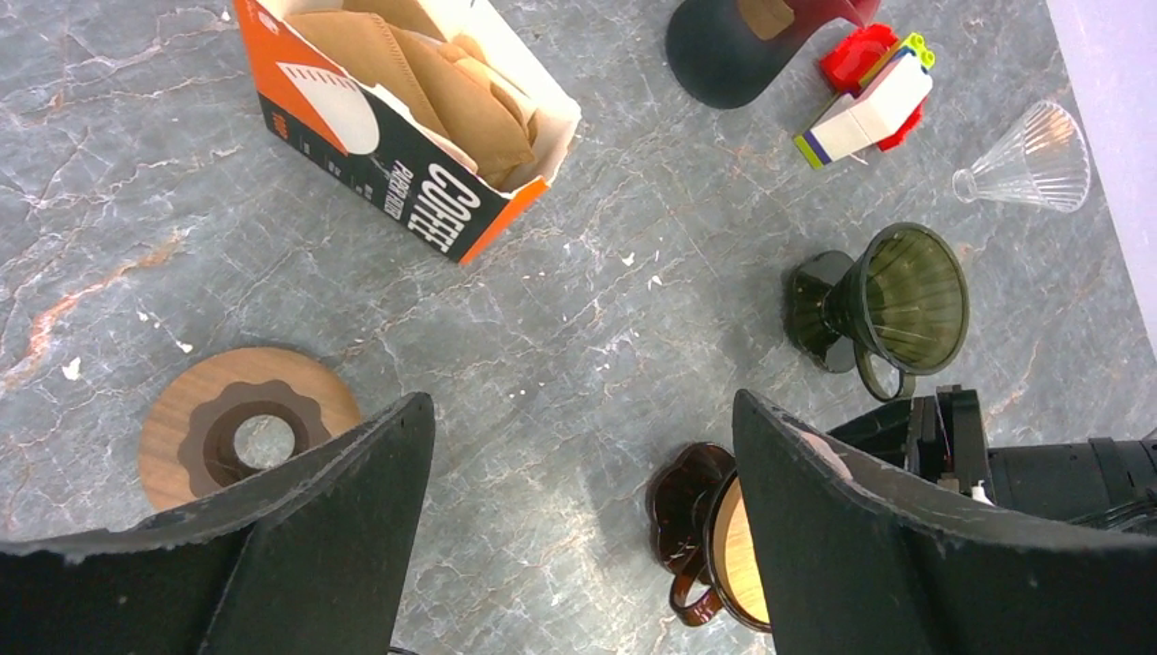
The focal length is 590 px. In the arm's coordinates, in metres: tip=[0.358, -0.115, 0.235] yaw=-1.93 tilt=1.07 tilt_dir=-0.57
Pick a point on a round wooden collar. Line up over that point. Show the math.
Round wooden collar: pixel (262, 381)
Spot straight below the gripper: (449, 410)
Offset right in the picture ≈ -0.097 m
Offset up in the picture ≈ 0.015 m
Picture right, in the arm's axes = (cos(yaw), sin(yaw)) = (cos(-1.93), sin(-1.93)) = (-0.352, -0.936)
Picture up, in the arm's axes = (-sin(yaw), cos(yaw)) = (0.936, -0.352)
Move = offset right · picture right + offset up · picture up = -0.097 · (-0.352, -0.936) + 0.015 · (0.936, -0.352) = (0.048, 0.086) m
New position = tip + move = (0.358, -0.115) + (0.048, 0.086) = (0.406, -0.029) m
Distance to move = √(0.048² + 0.086²) = 0.098 m
Lined up to begin with (within 0.02 m)? 0.098 ≥ 0.02, so no
